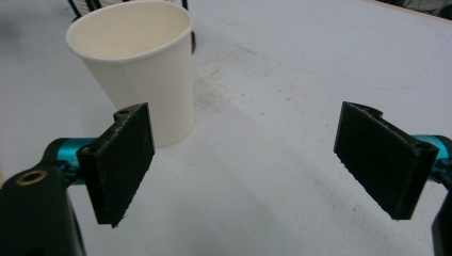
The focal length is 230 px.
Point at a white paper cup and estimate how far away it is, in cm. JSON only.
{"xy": [129, 40], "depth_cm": 17.3}
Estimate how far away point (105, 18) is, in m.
0.158
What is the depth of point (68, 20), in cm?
35.6
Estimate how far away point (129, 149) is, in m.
0.081
